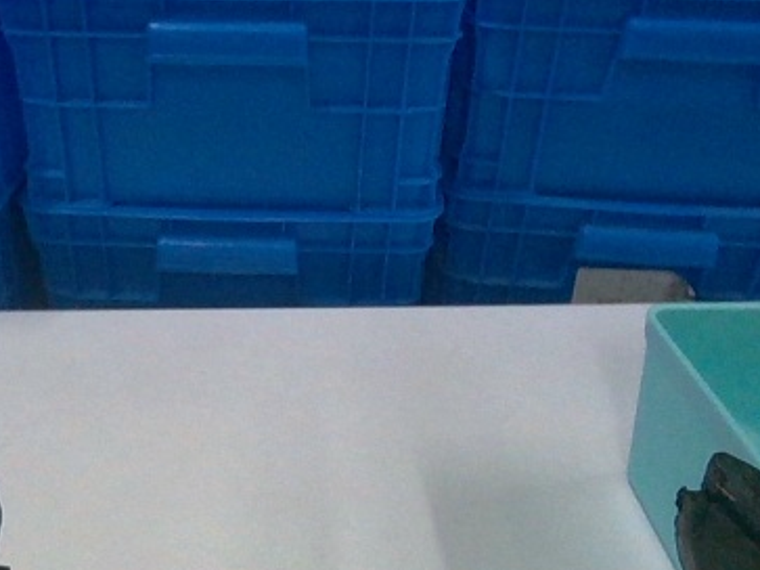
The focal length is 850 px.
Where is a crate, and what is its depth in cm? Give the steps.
Pixel: (292, 93)
Endpoints: (15, 59), (449, 59)
Apparent size = 449 - 15 = 434 px
True size ≈ 29.0 cm
Distance from the camera = focal length × true size / apparent size = 850 × 29.0 / 434 = 56.8 cm
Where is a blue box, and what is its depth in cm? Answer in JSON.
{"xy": [608, 93], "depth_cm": 60.6}
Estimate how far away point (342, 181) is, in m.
0.61
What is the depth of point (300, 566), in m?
0.40
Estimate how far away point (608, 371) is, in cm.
54.1
